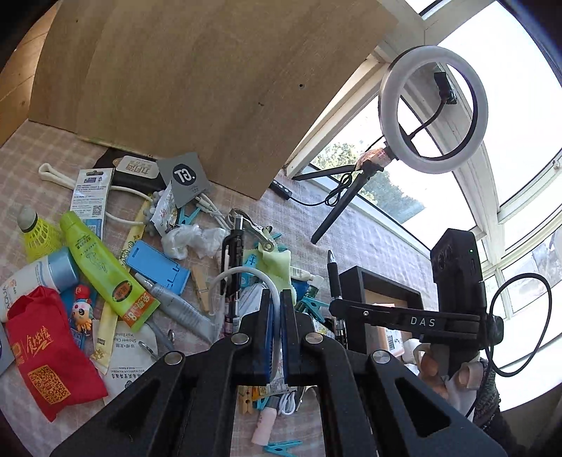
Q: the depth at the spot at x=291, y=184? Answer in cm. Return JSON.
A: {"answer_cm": 47}
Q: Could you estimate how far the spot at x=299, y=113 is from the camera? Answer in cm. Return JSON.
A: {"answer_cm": 28}
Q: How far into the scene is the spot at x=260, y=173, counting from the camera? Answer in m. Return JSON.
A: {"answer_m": 0.35}
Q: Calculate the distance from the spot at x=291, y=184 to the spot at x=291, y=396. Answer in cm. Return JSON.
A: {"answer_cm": 41}
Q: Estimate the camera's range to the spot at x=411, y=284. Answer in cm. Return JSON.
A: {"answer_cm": 61}
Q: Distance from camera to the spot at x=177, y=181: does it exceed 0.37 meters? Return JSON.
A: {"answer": false}
